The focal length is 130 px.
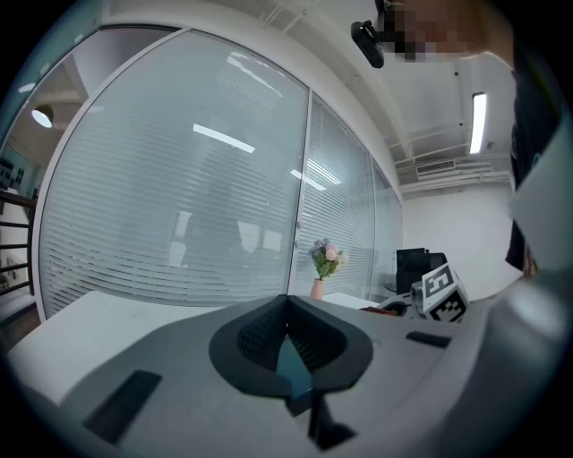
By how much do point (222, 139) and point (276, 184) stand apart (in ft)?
1.004

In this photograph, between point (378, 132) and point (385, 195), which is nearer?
point (385, 195)

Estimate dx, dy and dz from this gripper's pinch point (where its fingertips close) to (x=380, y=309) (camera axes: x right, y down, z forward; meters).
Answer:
(0.178, 0.108, 0.100)

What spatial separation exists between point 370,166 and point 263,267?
1719mm

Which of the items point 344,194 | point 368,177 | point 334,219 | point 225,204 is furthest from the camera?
point 368,177

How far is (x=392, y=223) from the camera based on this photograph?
193.2 centimetres

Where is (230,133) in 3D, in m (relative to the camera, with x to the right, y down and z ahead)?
(-0.241, -0.408, 0.488)

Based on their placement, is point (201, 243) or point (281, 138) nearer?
point (201, 243)

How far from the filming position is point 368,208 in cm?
125.6

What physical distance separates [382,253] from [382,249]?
5.8 centimetres

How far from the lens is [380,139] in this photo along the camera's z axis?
6.572 feet

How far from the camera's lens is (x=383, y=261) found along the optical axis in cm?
153.6

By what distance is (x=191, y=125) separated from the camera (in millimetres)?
390

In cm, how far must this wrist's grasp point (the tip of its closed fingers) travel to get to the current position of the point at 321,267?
50.0

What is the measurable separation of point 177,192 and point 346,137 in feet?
4.722

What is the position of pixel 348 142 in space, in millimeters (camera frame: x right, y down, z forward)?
(616, -850, 1137)

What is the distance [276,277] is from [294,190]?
0.437 meters

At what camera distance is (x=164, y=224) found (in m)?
0.352

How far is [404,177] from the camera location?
2.742 metres

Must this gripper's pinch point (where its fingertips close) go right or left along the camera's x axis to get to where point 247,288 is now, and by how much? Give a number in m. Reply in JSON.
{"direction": "left", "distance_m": 0.167}

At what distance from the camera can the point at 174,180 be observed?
14.63 inches

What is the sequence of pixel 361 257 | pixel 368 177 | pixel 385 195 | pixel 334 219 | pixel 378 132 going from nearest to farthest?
pixel 334 219 < pixel 361 257 < pixel 368 177 < pixel 385 195 < pixel 378 132

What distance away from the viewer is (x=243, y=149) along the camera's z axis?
0.525m

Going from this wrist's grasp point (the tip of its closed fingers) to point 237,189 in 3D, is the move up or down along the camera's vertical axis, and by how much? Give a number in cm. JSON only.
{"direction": "up", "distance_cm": 20.9}

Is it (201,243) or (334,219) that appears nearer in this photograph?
(201,243)

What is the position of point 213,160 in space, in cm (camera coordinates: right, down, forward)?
(-28.1, -26.2, 45.2)

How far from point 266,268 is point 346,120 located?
1661 mm
